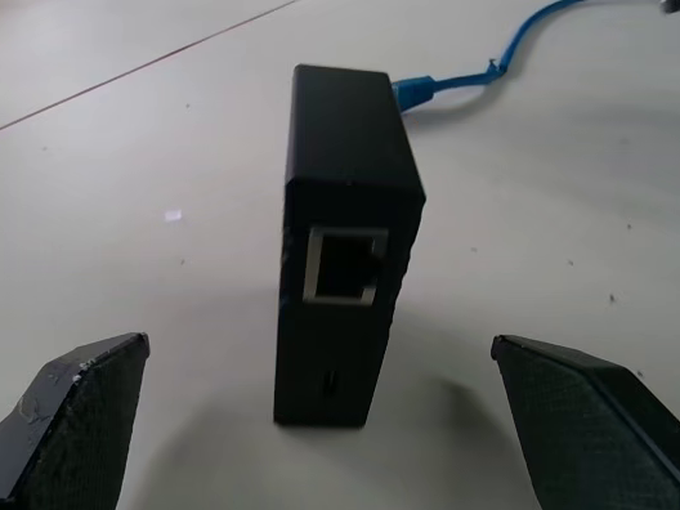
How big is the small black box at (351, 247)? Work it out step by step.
True size ≈ 7.3 cm
Opposite edges: (340, 425), (362, 71)
Size in the image = √((362 − 340)² + (425 − 71)²) = 355 px
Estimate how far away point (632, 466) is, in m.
0.063
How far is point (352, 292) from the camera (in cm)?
8.4
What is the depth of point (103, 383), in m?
0.079
